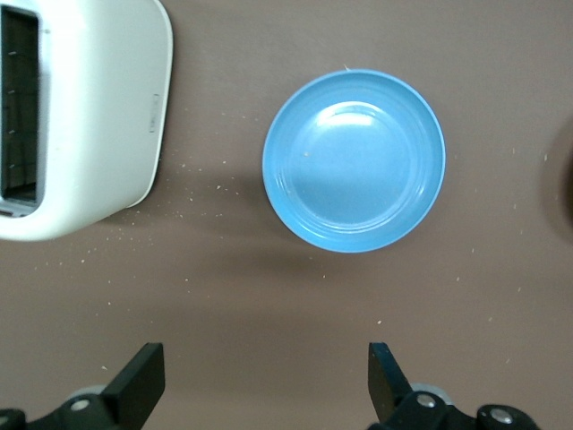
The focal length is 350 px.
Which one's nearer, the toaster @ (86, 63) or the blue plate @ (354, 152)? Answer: the toaster
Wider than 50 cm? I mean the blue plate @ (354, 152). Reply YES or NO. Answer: NO
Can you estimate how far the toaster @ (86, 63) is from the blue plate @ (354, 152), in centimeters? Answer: 26.7 cm
